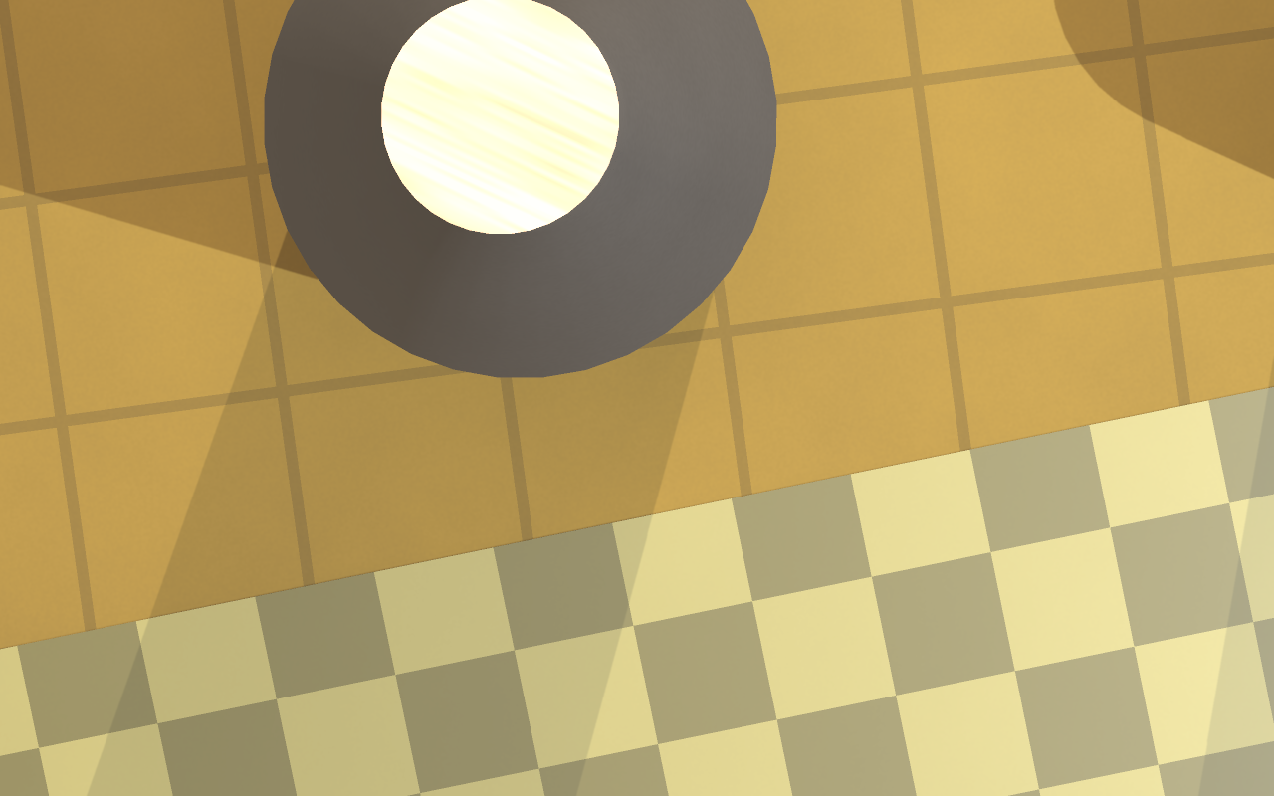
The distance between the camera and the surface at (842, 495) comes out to ninety-seven centimetres.
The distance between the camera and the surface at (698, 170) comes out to seventy-six centimetres.
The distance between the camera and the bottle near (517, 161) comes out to sixty-seven centimetres.
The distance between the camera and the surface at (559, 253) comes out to seventy-four centimetres.
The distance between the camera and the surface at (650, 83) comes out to seventy-four centimetres.
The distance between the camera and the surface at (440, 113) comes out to sixty-seven centimetres.
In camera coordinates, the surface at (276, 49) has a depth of seventy-eight centimetres.
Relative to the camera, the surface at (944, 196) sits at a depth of ninety-seven centimetres.
